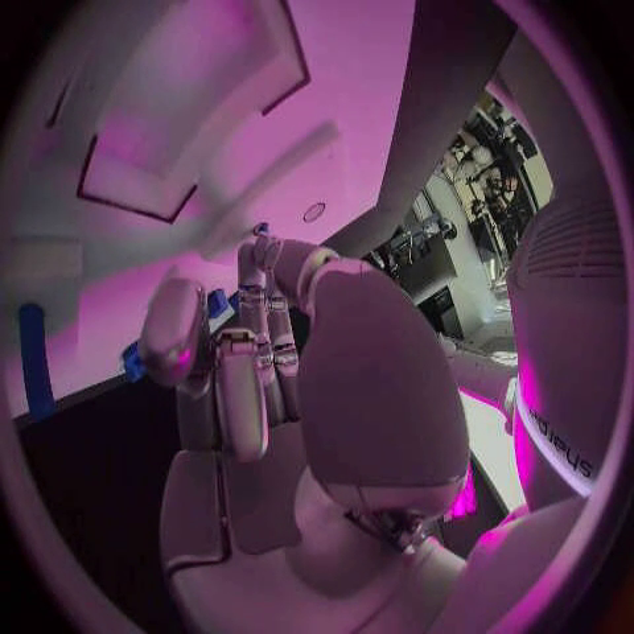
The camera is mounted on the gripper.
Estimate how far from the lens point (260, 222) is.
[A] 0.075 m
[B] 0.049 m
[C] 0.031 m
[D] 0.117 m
D
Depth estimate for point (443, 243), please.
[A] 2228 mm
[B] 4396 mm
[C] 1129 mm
C
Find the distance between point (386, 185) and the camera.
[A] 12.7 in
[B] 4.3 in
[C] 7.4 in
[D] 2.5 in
C
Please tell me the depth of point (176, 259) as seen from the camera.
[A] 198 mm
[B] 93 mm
B
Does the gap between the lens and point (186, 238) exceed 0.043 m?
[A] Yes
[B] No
A
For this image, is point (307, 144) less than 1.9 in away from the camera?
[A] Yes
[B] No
B
